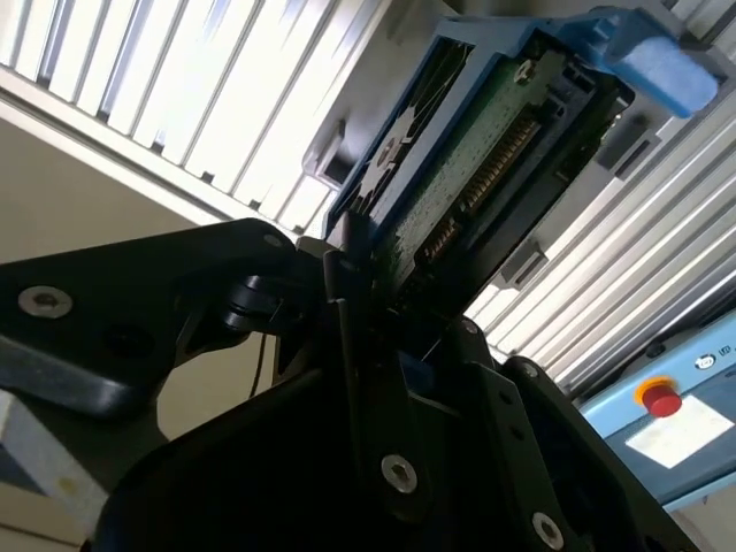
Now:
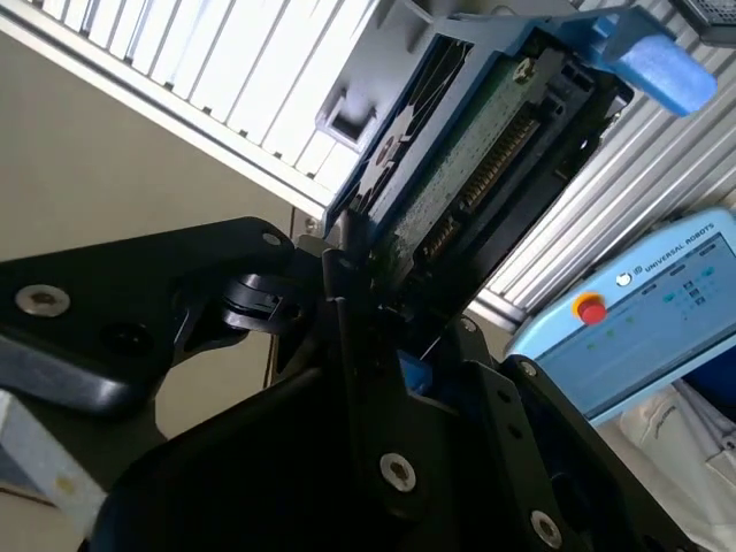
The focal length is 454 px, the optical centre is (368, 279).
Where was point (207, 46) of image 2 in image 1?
[152, 63]
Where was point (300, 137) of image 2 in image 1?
[285, 184]
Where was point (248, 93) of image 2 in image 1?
[212, 126]
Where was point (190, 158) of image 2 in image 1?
[138, 209]
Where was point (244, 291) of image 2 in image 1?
moved
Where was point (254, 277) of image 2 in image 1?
moved
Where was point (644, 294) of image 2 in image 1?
[728, 377]
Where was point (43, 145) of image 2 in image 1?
out of view
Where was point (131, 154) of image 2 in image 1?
[60, 205]
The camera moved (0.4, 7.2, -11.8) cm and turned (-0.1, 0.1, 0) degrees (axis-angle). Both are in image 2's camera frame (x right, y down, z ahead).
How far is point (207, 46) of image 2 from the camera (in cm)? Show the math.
Same point in image 1: (152, 63)
Lens distortion: small
Corrected for the turn = (152, 63) rotated by (0.1, -0.1, 0) degrees = (151, 62)
Disparity in x = 151 - 207 = -56 px
Pixels from centre = 151 - 368 = -217 px
Depth = (focal length * move right - pixels from centre * move ahead) / disparity = (454 * 0.4 - (-217) * (-11.8)) / (-56) = (181.6 - 2560.6) / (-56) = -2379 / (-56) = 42.5 cm
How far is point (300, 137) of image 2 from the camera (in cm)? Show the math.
Same point in image 1: (285, 184)
Lens distortion: small
Corrected for the turn = (285, 184) rotated by (0.1, -0.1, 0) degrees = (284, 183)
Disparity in y = 183 - 137 = 46 px
Pixels from centre = 183 - 279 = -96 px
Depth = (focal length * move down - pixels from centre * move ahead) / disparity = (454 * 7.2 - (-96) * (-11.8)) / 46 = (3268.8 - 1132.8) / 46 = 2136 / 46 = 46.4 cm
